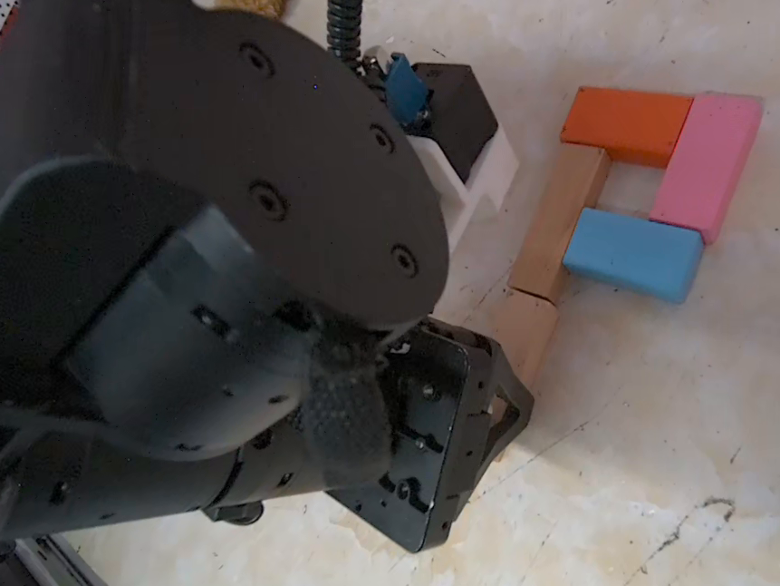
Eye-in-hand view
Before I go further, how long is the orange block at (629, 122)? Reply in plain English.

I'd put the orange block at (629, 122) at 57 millimeters.

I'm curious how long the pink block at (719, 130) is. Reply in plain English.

Probably 60 millimeters.

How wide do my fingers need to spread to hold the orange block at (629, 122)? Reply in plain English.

It's about 33 millimeters across.

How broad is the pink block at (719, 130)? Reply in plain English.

That'd be about 31 millimeters.

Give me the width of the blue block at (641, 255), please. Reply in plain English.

Around 31 millimeters across.

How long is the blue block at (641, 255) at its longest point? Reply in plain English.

I'd say 59 millimeters.

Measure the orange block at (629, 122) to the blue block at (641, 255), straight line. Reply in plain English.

They're about 66 millimeters apart.

